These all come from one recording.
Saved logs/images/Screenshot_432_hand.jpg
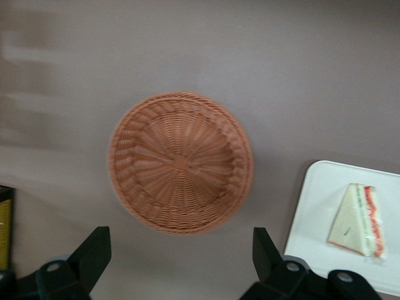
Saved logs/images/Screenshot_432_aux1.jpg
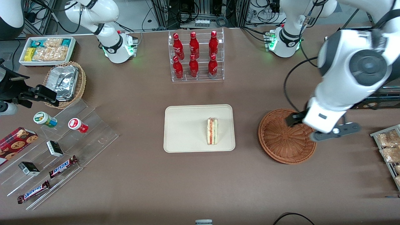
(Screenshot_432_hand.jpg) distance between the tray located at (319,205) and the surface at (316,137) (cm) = 14.8
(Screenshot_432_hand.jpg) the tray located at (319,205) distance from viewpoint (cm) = 52.2
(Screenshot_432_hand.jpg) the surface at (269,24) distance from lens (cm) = 47.4
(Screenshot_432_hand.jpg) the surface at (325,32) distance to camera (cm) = 46.6
